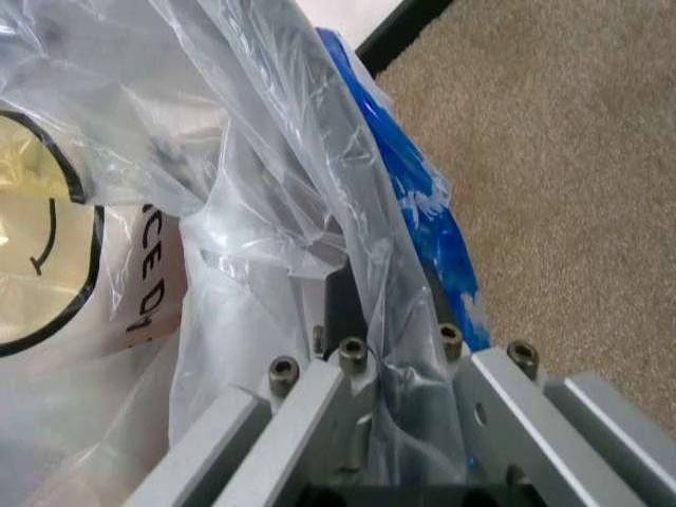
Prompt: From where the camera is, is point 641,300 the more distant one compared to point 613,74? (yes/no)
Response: no

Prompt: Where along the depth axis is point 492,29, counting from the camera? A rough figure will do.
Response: About 42 cm.

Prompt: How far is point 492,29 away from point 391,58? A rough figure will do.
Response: Looks like 13 cm.

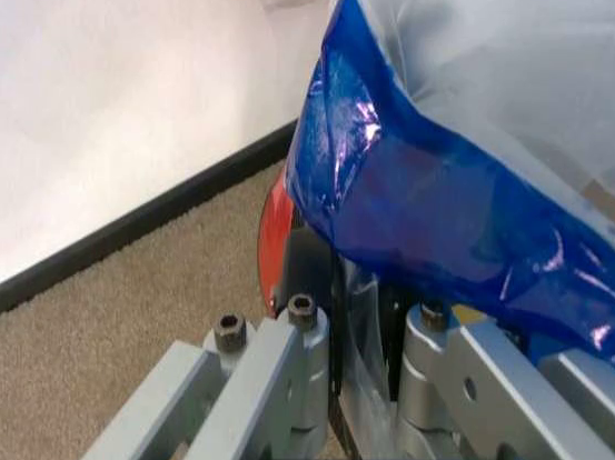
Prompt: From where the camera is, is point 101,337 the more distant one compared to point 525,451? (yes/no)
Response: yes

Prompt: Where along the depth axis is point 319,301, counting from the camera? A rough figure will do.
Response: About 10 cm.

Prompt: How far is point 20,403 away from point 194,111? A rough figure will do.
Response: Looks like 40 cm.

